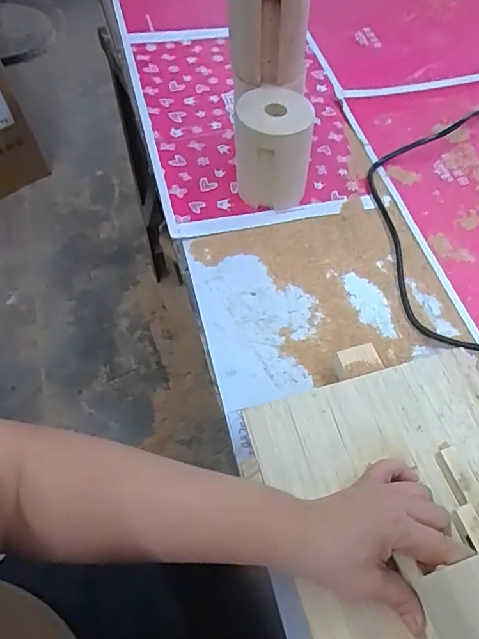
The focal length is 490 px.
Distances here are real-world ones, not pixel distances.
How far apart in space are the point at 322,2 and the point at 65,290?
36.46 inches

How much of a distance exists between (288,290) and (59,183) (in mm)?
1423

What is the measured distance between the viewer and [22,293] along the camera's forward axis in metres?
1.379

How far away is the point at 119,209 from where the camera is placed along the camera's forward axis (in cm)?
154.8

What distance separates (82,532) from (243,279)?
11.59 inches

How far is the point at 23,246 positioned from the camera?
151.6 centimetres

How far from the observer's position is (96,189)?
5.214ft

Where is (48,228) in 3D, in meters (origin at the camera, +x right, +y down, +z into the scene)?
(-0.559, -0.264, 1.546)

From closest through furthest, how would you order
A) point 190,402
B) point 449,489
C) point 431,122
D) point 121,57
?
point 449,489, point 431,122, point 121,57, point 190,402

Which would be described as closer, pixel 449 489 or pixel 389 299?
pixel 449 489

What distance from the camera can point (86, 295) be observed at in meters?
1.366

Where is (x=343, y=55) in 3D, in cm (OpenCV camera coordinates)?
(17.3, -43.0, 81.2)

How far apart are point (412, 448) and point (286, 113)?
0.349 metres

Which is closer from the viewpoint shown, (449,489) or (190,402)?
(449,489)

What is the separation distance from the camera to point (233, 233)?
547 millimetres

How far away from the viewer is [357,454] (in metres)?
0.370

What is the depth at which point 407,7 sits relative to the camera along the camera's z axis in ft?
2.844

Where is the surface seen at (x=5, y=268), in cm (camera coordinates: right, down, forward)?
(-65.1, -13.6, 147.4)

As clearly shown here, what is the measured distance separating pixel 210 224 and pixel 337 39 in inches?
19.76

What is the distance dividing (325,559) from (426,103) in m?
0.646

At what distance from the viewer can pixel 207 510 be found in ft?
0.973

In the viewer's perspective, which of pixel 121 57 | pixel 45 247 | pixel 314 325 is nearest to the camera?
pixel 314 325
